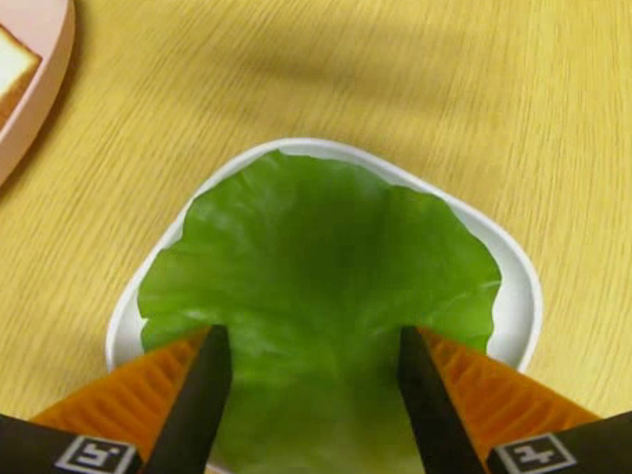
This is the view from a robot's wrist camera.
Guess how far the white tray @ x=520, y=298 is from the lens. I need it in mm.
168 mm, roughly.
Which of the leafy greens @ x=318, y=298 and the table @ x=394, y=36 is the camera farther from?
It's the table.
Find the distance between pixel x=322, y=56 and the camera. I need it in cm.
Approximately 20.3 cm.
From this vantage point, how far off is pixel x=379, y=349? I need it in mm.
About 155 mm from the camera.
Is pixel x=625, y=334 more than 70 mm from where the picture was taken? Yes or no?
yes
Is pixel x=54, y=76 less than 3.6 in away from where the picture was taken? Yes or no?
no
